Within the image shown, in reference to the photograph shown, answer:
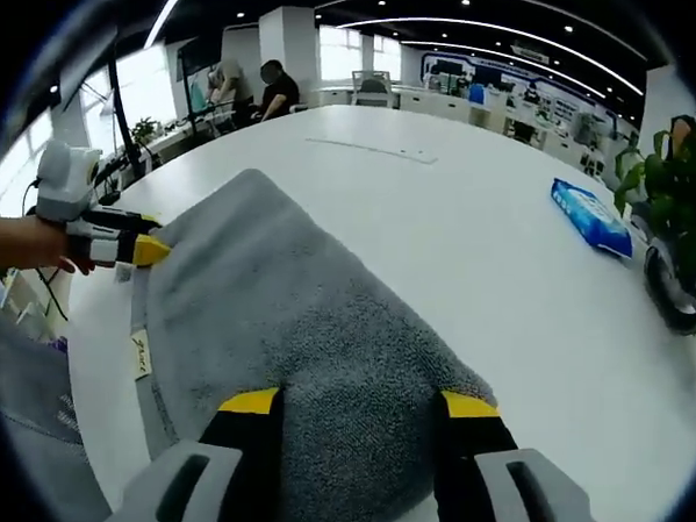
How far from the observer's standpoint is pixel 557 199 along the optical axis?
0.29 m

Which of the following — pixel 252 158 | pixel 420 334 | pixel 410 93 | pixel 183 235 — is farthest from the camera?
pixel 410 93

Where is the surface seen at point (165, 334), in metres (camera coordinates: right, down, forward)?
(-0.126, 0.047, 0.129)

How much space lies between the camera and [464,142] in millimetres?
498

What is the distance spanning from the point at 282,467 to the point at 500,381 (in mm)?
129

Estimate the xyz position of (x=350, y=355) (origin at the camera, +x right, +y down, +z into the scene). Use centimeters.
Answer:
(0.1, 4.4, 10.9)

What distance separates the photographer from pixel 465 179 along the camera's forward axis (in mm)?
324

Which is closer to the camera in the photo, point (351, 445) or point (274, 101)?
point (351, 445)

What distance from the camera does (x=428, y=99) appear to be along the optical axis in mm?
2044

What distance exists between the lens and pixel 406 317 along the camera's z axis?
0.400 feet

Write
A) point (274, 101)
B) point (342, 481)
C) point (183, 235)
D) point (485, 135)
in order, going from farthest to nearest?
1. point (274, 101)
2. point (485, 135)
3. point (183, 235)
4. point (342, 481)

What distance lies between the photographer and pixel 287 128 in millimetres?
626

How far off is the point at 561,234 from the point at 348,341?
0.31 m

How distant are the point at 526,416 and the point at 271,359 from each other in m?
0.15

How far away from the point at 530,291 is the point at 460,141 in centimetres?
47.4

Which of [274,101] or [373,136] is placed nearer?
[373,136]

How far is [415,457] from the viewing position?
74 millimetres

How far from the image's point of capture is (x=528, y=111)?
181.1 cm

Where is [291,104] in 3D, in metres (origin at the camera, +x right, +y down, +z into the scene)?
(-0.504, -1.392, 1.805)

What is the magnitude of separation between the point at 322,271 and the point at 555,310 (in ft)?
0.63

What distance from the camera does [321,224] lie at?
0.791 feet

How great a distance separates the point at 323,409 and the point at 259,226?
14.9cm

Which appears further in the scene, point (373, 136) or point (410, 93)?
point (410, 93)
